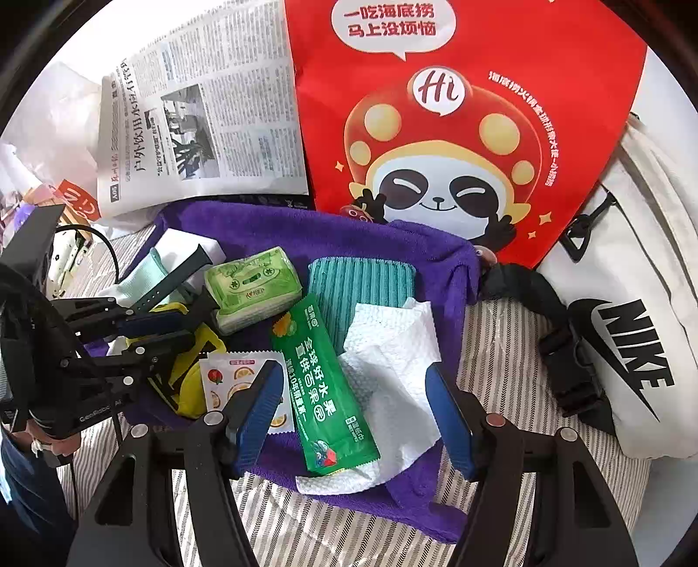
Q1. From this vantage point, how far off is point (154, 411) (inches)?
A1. 5.8

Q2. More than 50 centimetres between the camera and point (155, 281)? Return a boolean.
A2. false

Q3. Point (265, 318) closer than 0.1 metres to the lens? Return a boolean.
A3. false

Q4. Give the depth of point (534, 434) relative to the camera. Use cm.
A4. 6.7

